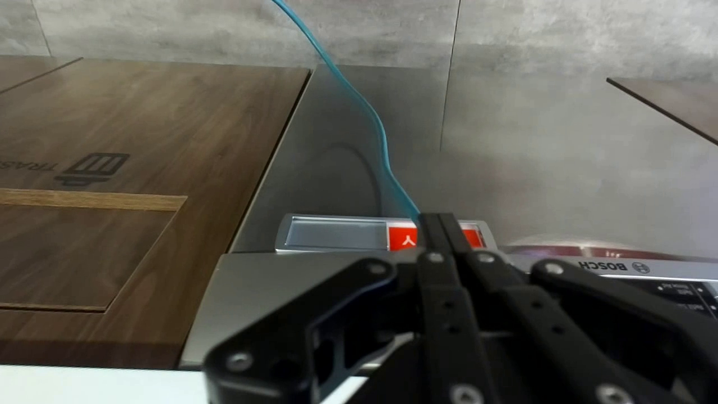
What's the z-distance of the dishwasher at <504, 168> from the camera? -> 47.8 centimetres
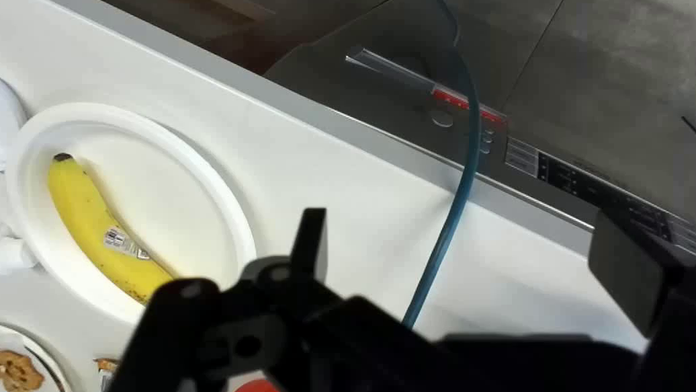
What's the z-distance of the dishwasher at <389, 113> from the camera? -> 39.8 centimetres
